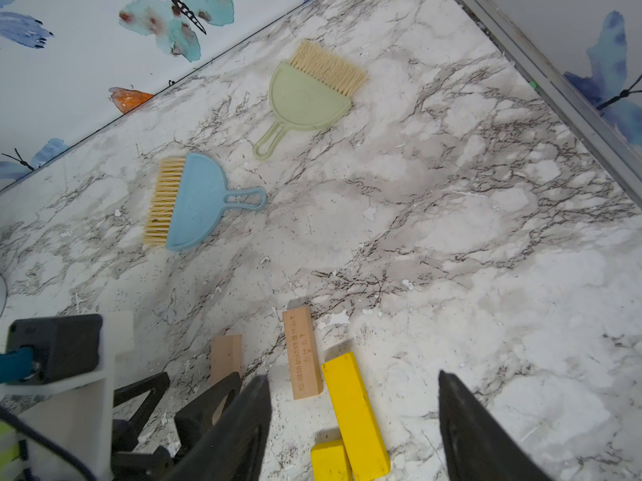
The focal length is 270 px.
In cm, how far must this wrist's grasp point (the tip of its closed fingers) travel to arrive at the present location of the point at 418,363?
17.4

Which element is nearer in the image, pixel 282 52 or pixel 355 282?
pixel 355 282

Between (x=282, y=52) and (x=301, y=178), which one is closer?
(x=301, y=178)

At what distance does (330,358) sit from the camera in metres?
0.264

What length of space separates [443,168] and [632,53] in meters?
0.200

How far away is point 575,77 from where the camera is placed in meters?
0.291

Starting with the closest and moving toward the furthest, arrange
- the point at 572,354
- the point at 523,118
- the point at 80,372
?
the point at 80,372, the point at 572,354, the point at 523,118

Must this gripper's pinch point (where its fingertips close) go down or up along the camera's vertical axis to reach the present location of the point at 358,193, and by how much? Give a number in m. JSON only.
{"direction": "up", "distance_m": 0.099}

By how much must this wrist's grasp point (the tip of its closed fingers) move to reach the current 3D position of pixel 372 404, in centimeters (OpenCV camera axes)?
(3.8, 8.9, 14.8)

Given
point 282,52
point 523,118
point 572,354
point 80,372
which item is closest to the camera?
point 80,372

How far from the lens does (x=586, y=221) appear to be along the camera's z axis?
8.86 inches

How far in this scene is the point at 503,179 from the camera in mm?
256

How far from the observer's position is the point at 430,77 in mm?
308

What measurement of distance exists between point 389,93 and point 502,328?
0.878 ft

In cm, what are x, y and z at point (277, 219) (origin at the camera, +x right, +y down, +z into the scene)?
(-4.8, -2.3, 31.9)

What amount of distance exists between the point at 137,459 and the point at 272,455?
0.413 ft

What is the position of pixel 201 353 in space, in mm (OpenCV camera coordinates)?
(-127, 114, 305)

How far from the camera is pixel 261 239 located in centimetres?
31.9

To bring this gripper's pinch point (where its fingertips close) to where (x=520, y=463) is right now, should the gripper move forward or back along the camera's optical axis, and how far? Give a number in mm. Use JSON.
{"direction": "back", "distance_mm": 38}

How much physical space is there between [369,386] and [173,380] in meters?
0.211

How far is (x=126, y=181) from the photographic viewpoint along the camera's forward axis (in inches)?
15.87

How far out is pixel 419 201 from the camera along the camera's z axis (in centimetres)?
27.5

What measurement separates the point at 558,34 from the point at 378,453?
461 mm

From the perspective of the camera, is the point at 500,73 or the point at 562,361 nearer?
the point at 562,361

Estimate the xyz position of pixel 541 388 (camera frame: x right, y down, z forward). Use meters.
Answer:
(0.183, 0.114, 0.207)

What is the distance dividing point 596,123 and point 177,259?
51.3cm

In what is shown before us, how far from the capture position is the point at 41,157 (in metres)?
0.483
